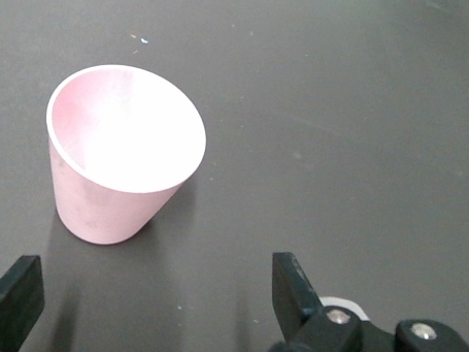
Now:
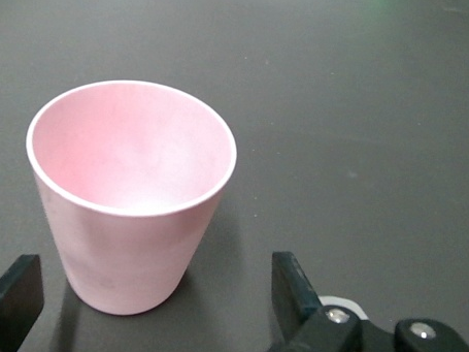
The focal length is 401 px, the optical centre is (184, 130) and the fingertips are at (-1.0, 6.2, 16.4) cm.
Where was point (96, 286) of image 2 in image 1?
[82, 224]
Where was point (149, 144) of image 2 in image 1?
[138, 121]
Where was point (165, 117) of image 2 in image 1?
[153, 102]
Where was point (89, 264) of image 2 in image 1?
[81, 211]
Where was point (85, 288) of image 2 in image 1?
[72, 223]
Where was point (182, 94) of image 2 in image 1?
[171, 86]
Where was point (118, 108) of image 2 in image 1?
[116, 88]
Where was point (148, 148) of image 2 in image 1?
[137, 124]
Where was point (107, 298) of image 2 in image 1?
[88, 232]
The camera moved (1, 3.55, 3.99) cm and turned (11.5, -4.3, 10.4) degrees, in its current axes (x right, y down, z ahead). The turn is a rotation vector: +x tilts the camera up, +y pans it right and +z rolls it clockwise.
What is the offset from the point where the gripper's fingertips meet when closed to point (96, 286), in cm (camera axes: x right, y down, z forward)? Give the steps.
Same point in image 1: (82, 224)
Lens distortion: small
With the camera's turn undone = (82, 224) rotated by (-11.5, 4.3, -10.4) degrees = (134, 328)
Shift in y = 328 - 286 = 42 px
Pixels from centre = 328 - 130 = 198 px
Depth = (focal length * move down - pixels from centre * move ahead) / shift = (401 * 3.55 - 198 * 3.99) / 42 = (1423.55 - 790.02) / 42 = 633.53 / 42 = 15.1 cm
Right of the camera = (x - centre x) * depth / focal length = (96 - 184) * 15.1 / 401 = -3.3 cm
Down from the camera = (y - centre y) * depth / focal length = (286 - 130) * 15.1 / 401 = 5.9 cm
Offset = (right, down, depth) - fingertips = (-3.3, 5.9, 15.1) - (-1.0, 6.2, 16.4) = (-2.3, -0.3, -1.3) cm
Between the fingers? maybe
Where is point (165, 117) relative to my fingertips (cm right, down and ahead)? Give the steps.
Same point in image 1: (153, 102)
Lens distortion: small
With the camera's turn undone = (153, 102) rotated by (-11.5, 4.3, -10.4) degrees = (186, 186)
Shift in y = 186 - 117 = 69 px
Pixels from centre = 186 - 130 = 56 px
Depth = (focal length * move down - pixels from centre * move ahead) / shift = (401 * 3.55 - 56 * 3.99) / 69 = (1423.55 - 223.44) / 69 = 1200.11 / 69 = 17.4 cm
Right of the camera = (x - centre x) * depth / focal length = (165 - 184) * 17.4 / 401 = -0.8 cm
Down from the camera = (y - centre y) * depth / focal length = (117 - 130) * 17.4 / 401 = -0.6 cm
Offset = (right, down, depth) - fingertips = (-0.8, -0.6, 17.4) - (-1.0, 6.2, 16.4) = (0.2, -6.8, 1.0) cm
Between the fingers? no
